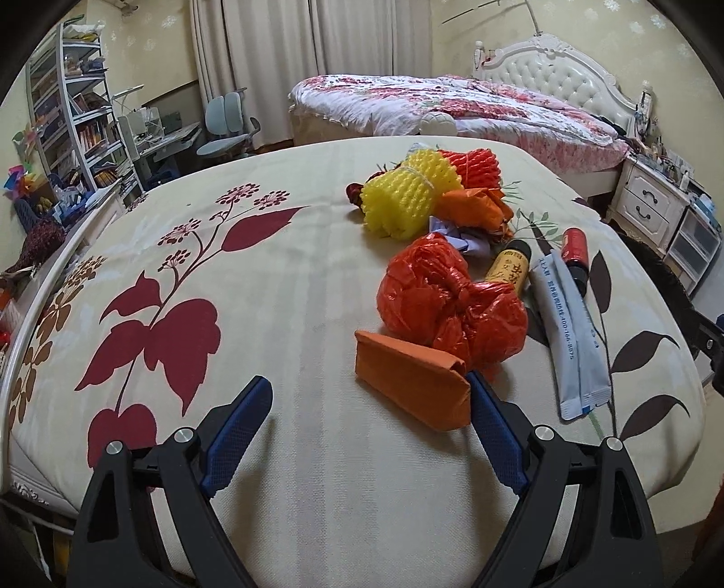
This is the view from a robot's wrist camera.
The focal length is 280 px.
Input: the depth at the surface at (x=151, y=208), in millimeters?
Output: About 330 mm.
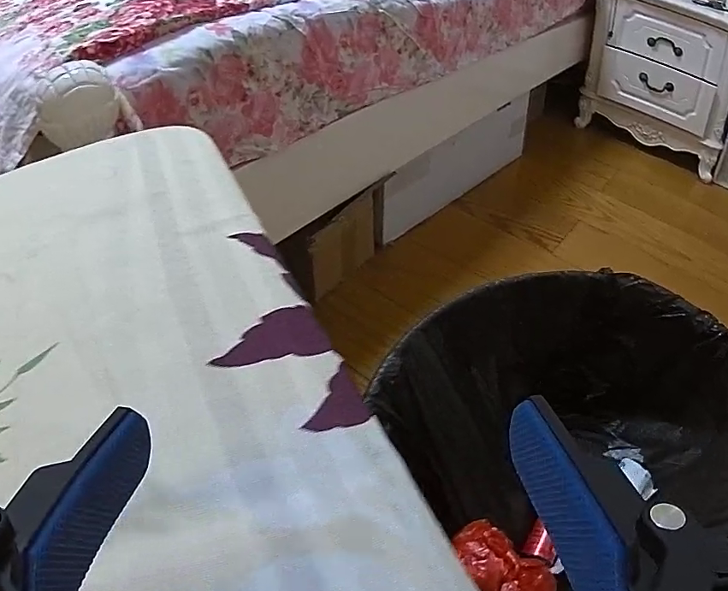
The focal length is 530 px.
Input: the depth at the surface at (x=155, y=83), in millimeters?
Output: About 545 mm.
